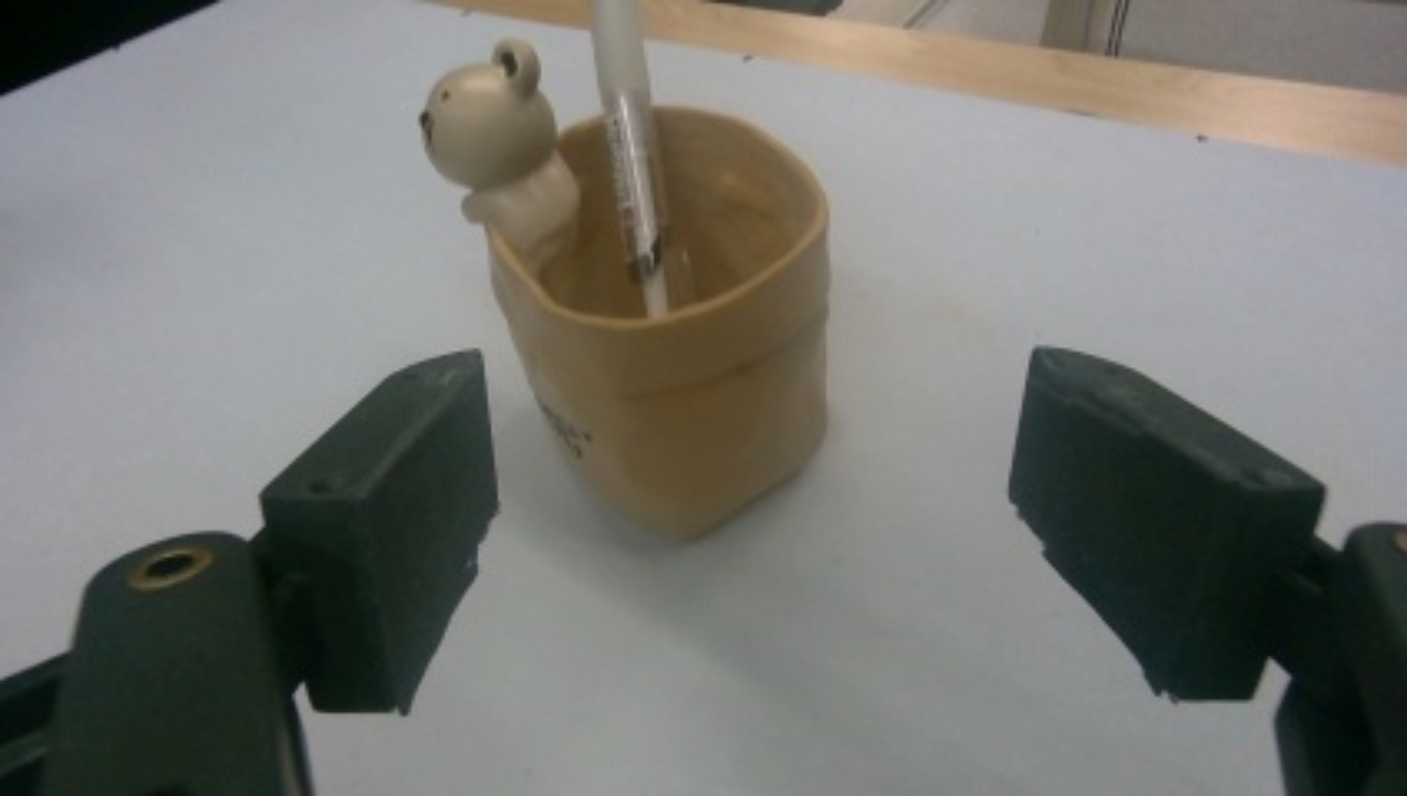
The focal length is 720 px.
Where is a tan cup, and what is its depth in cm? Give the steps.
Position in the image: (681, 396)
Edges: (509, 323), (824, 323)
Size in the image = 824 − 509 = 315 px
Actual size ≈ 6.5 cm
Distance = focal length × actual size ÷ size in the image = 720 × 6.5 ÷ 315 = 14.9 cm
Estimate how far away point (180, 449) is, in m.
0.22
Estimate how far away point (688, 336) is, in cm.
13.0
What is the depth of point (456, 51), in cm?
40.5
